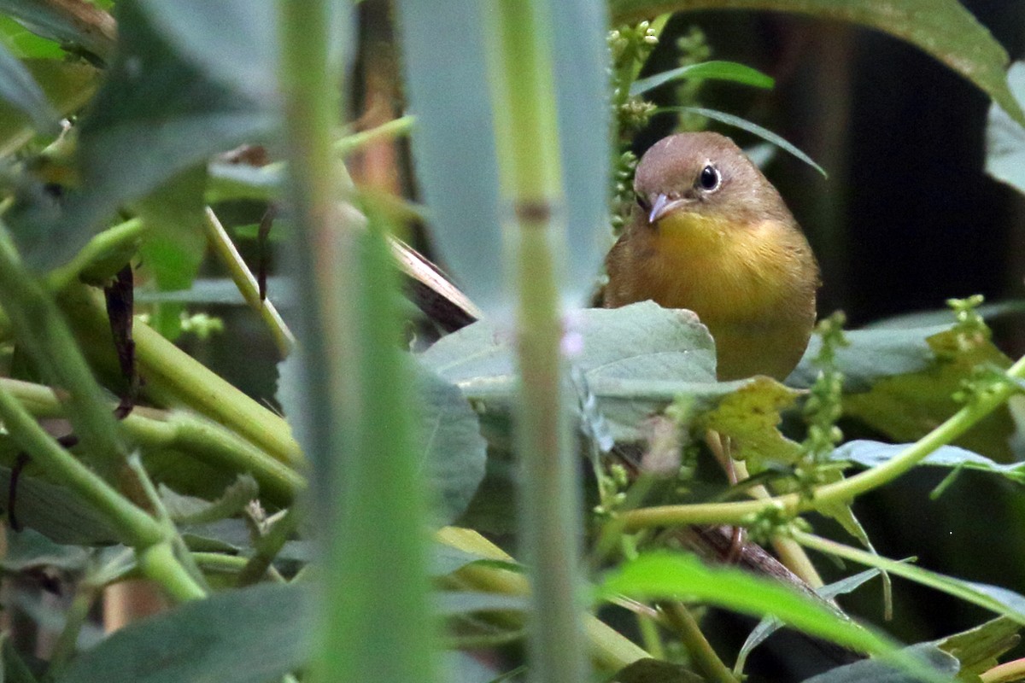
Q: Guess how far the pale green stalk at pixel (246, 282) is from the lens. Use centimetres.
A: Approximately 42.3 cm
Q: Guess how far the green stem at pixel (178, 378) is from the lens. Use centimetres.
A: Approximately 41.8 cm
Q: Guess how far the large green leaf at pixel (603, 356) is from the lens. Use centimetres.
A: Approximately 39.8 cm
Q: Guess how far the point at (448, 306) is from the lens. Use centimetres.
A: Approximately 44.3 cm
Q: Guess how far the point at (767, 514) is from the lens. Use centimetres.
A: Approximately 36.2 cm
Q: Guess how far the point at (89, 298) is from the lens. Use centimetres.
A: Approximately 41.7 cm
